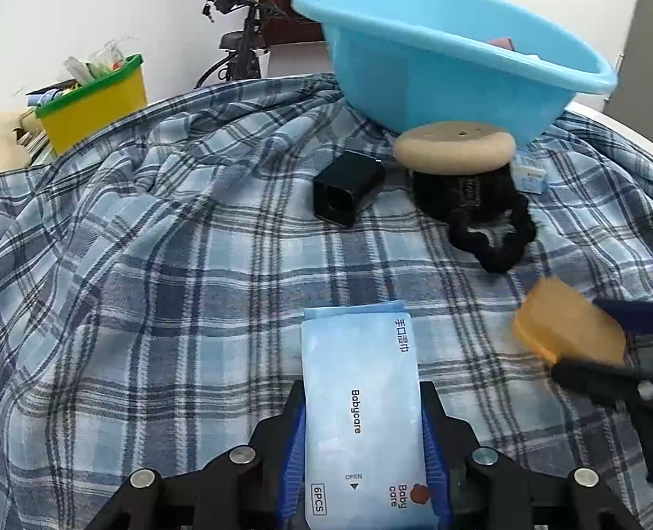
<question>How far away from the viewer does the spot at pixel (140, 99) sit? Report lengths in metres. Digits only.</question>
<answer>0.341</answer>
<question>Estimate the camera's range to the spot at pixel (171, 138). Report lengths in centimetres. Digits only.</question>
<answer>28.7</answer>
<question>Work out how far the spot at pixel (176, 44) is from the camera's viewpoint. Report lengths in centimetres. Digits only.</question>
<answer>120.1</answer>
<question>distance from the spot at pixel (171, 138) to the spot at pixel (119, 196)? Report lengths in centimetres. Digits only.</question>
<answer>12.6</answer>
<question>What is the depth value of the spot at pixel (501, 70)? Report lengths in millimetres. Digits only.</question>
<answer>159</answer>
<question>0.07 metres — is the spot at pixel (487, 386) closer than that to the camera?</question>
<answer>nope</answer>
